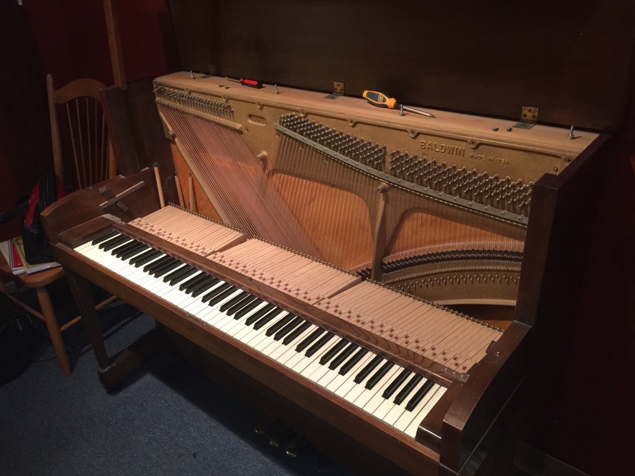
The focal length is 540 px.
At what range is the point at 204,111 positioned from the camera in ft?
6.93

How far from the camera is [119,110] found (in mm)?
2283

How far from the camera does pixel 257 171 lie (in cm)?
203

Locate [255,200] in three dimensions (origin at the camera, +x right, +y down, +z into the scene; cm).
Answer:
(-24, -15, 211)

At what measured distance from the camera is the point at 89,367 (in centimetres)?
301

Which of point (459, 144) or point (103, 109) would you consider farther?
point (103, 109)

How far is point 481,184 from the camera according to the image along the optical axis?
1.46 meters

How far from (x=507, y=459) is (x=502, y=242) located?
71 centimetres

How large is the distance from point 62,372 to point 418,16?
8.56ft

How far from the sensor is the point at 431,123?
151 centimetres

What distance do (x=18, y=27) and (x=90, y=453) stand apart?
2385 millimetres

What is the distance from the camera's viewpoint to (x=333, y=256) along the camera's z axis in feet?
6.53

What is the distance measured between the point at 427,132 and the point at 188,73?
1240mm

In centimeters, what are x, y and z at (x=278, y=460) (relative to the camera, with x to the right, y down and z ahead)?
(-17, 98, 238)

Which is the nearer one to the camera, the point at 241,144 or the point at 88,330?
the point at 241,144

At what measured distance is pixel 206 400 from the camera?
2717 millimetres

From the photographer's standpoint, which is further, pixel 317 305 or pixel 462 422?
pixel 317 305

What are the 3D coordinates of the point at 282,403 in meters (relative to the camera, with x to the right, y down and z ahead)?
(-0.16, 0.75, 2.44)

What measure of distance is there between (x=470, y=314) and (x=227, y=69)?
4.31ft

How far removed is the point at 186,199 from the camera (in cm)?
248

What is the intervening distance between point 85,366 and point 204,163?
152cm

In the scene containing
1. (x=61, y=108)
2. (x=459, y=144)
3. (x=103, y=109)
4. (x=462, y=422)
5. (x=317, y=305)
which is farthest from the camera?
(x=61, y=108)

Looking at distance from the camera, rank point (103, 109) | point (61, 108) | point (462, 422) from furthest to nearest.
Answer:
point (61, 108) → point (103, 109) → point (462, 422)
